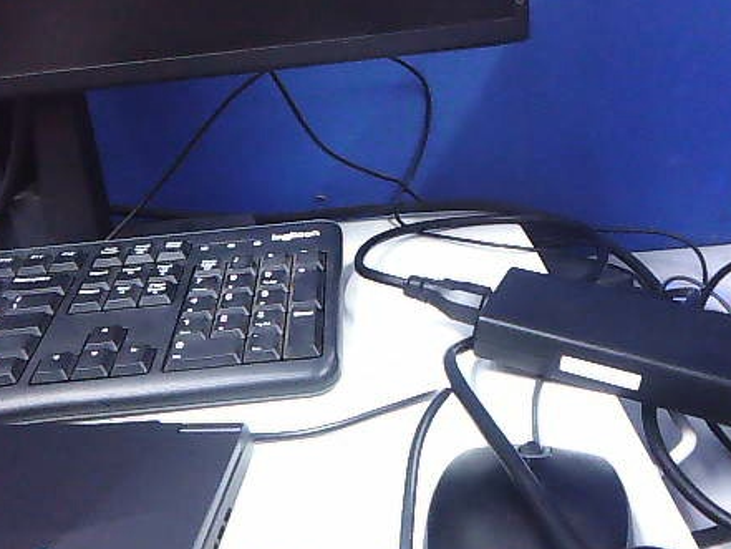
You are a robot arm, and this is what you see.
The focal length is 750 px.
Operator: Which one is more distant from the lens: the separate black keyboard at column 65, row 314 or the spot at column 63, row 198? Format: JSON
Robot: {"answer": "spot at column 63, row 198"}
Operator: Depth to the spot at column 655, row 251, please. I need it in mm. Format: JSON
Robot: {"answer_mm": 614}
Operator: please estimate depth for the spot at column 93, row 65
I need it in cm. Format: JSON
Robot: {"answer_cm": 40.0}
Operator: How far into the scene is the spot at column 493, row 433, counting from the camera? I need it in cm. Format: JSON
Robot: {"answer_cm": 25.0}
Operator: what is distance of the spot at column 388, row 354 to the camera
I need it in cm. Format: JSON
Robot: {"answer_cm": 37.8}
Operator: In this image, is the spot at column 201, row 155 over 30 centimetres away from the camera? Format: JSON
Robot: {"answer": true}
